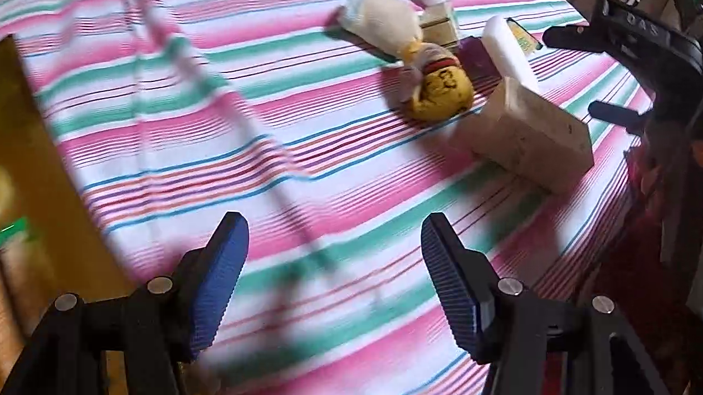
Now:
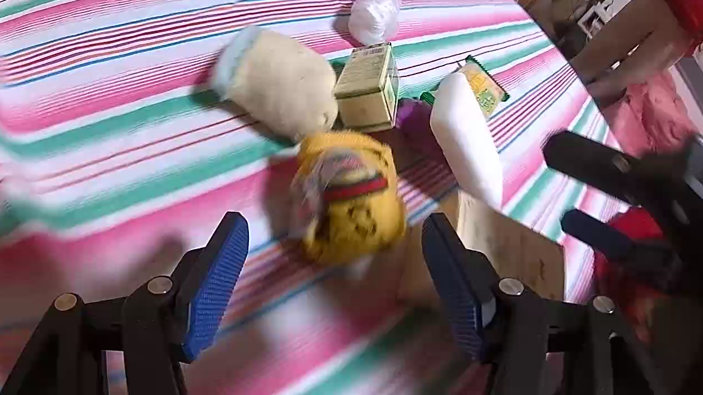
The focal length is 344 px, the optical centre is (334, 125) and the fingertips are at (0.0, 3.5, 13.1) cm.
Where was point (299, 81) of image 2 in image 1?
[399, 15]
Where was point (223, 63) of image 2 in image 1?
[349, 6]
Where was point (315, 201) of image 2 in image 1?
[417, 74]
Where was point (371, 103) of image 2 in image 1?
[443, 29]
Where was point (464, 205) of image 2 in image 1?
[508, 82]
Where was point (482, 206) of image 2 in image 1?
[520, 85]
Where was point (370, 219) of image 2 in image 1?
[453, 79]
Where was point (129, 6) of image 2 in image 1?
out of view
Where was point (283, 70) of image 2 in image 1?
[388, 9]
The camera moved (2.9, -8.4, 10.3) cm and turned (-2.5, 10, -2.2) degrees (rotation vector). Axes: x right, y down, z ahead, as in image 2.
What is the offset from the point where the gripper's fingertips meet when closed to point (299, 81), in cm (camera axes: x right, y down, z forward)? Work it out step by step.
In image 1: (399, 15)
Lens distortion: too large to triangulate
Depth by eye: about 19.3 cm
Right of the camera = (x - centre x) * depth / focal length = (299 - 334) * 19.3 / 344 = -2.0 cm
Down from the camera = (y - centre y) * depth / focal length = (81 - 125) * 19.3 / 344 = -2.5 cm
Offset = (right, down, depth) - fingertips = (-2.0, -2.5, 19.3) - (0.0, 3.5, 13.1) = (-2.0, -6.0, 6.2) cm
Between the fingers? no
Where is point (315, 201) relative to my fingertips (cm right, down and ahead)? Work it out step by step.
In image 1: (417, 74)
Lens distortion: small
Corrected for the turn = (417, 74) rotated by (2.5, -10, 2.2) degrees = (358, 62)
Disparity in y = 62 - 201 = -139 px
Pixels from centre = 62 - 125 = -63 px
Depth = (focal length * move down - pixels from centre * move ahead) / disparity = (344 * (-8.4) - (-63) * 10.3) / (-139) = (-2889.6 - (-648.9)) / (-139) = -2240.7 / (-139) = 16.1 cm
Right of the camera = (x - centre x) * depth / focal length = (315 - 334) * 16.1 / 344 = -0.9 cm
Down from the camera = (y - centre y) * depth / focal length = (201 - 125) * 16.1 / 344 = 3.6 cm
Offset = (right, down, depth) - fingertips = (-0.9, 3.6, 16.1) - (0.0, 3.5, 13.1) = (-0.9, 0.1, 3.0) cm
Between the fingers? no
